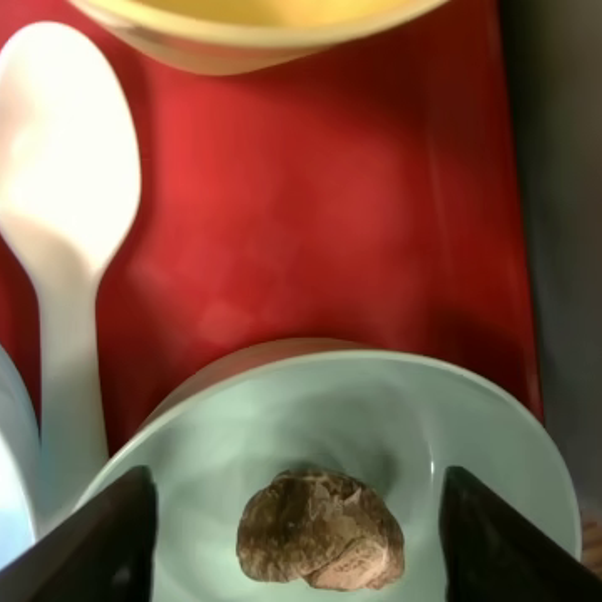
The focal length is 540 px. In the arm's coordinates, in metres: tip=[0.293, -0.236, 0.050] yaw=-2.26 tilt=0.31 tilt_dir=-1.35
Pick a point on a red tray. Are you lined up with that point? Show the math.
Red tray: at (330, 223)
Going straight down, the gripper lands at: (262, 386)
Offset right in the picture ≈ 0.018 m
Offset up in the picture ≈ 0.044 m
Picture right, in the arm's axes = (cos(yaw), sin(yaw)) = (cos(-2.26), sin(-2.26)) = (-0.636, -0.772)
Picture up, in the arm's axes = (-sin(yaw), cos(yaw)) = (0.772, -0.636)
Move = offset right × picture right + offset up × picture up = 0.018 × (-0.636, -0.772) + 0.044 × (0.772, -0.636) = (0.023, -0.042) m
Goal = tip + move = (0.293, -0.236) + (0.023, -0.042) = (0.316, -0.278) m
Distance to move = √(0.023² + (-0.042)²) = 0.048 m
Lined up (within 0.02 m)? 0.048 ≥ 0.02, so no
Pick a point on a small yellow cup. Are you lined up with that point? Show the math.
Small yellow cup: at (208, 35)
Going straight down, the gripper lands at: (262, 386)
Offset right in the picture ≈ -0.014 m
Offset up in the picture ≈ 0.067 m
Picture right, in the arm's axes = (cos(yaw), sin(yaw)) = (cos(-2.26), sin(-2.26)) = (-0.636, -0.772)
Picture up, in the arm's axes = (-sin(yaw), cos(yaw)) = (0.772, -0.636)
Move = offset right × picture right + offset up × picture up = -0.014 × (-0.636, -0.772) + 0.067 × (0.772, -0.636) = (0.061, -0.032) m
Goal = tip + move = (0.293, -0.236) + (0.061, -0.032) = (0.354, -0.268) m
Distance to move = √(0.061² + (-0.032)²) = 0.069 m
Lined up (within 0.02 m)? 0.069 ≥ 0.02, so no
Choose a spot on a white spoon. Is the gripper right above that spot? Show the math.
White spoon: at (59, 151)
Going straight down, the gripper lands at: (262, 386)
Offset right in the picture ≈ -0.045 m
Offset up in the picture ≈ 0.060 m
Picture right, in the arm's axes = (cos(yaw), sin(yaw)) = (cos(-2.26), sin(-2.26)) = (-0.636, -0.772)
Picture up, in the arm's axes = (-sin(yaw), cos(yaw)) = (0.772, -0.636)
Move = offset right × picture right + offset up × picture up = -0.045 × (-0.636, -0.772) + 0.060 × (0.772, -0.636) = (0.075, -0.003) m
Goal = tip + move = (0.293, -0.236) + (0.075, -0.003) = (0.368, -0.239) m
Distance to move = √(0.075² + (-0.003)²) = 0.075 m
Lined up (within 0.02 m)? 0.075 ≥ 0.02, so no
